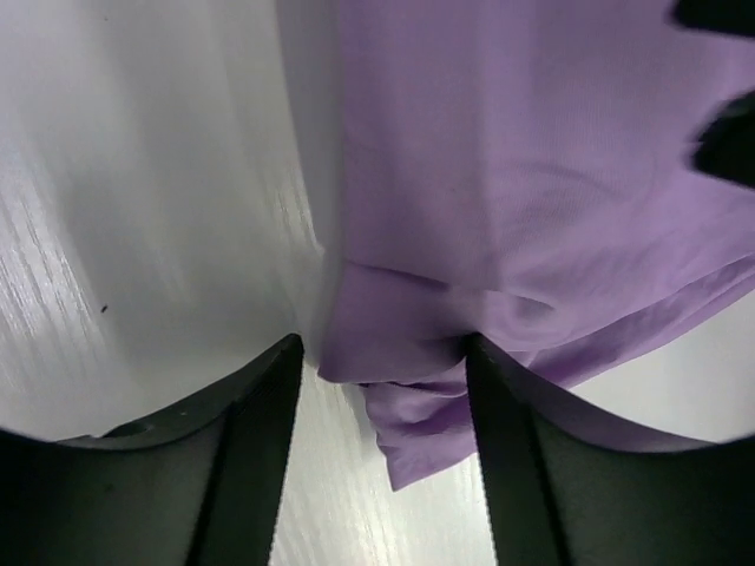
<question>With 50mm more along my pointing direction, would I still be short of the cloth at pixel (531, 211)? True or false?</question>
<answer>False</answer>
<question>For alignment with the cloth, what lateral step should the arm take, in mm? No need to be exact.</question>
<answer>Right 46mm</answer>
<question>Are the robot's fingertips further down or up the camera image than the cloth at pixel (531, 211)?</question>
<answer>Down</answer>
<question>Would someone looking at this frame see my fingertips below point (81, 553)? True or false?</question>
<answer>False</answer>
